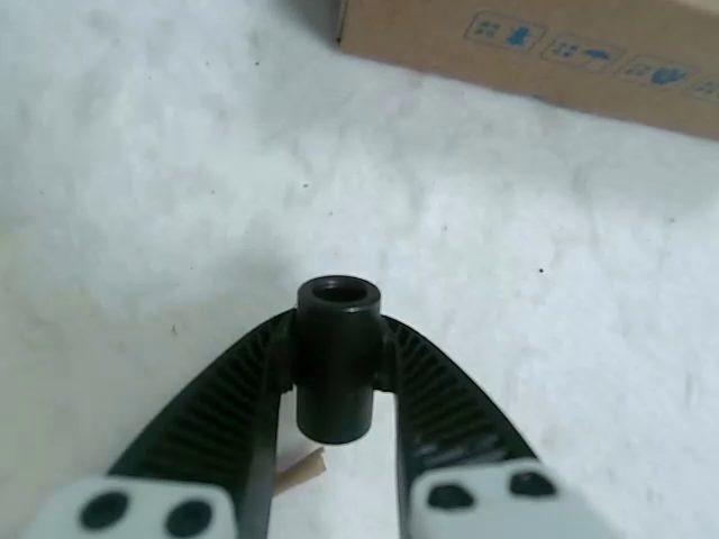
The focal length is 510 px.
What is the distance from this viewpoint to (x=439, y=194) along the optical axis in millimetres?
153

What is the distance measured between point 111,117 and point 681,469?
19.3 cm

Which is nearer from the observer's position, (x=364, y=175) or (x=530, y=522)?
(x=530, y=522)

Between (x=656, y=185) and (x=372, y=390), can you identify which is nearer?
(x=372, y=390)

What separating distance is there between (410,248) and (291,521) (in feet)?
0.262

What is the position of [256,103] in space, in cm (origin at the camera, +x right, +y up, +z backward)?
(-3.3, 4.8, -14.8)

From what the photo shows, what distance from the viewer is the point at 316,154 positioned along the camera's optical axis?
149 mm

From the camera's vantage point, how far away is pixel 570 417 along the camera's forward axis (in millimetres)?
148

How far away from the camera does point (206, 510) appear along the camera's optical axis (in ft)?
0.234

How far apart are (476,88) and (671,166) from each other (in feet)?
0.229

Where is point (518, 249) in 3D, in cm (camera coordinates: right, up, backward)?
(4.5, 0.6, -15.4)

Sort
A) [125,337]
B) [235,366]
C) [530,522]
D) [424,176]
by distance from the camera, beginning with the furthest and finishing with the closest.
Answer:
1. [424,176]
2. [125,337]
3. [235,366]
4. [530,522]

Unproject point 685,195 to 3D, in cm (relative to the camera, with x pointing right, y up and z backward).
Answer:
(10.3, 2.4, -16.6)

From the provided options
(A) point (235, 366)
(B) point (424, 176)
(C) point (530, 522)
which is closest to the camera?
(C) point (530, 522)

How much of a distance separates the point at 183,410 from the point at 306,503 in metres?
0.055

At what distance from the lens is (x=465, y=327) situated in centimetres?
14.7

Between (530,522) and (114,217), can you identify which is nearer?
(530,522)

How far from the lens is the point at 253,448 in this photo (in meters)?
0.085

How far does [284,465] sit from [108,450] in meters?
0.044

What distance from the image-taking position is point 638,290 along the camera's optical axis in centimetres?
15.8

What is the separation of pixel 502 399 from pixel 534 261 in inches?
1.67

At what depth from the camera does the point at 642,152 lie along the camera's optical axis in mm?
166

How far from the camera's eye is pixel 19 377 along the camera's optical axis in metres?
0.126
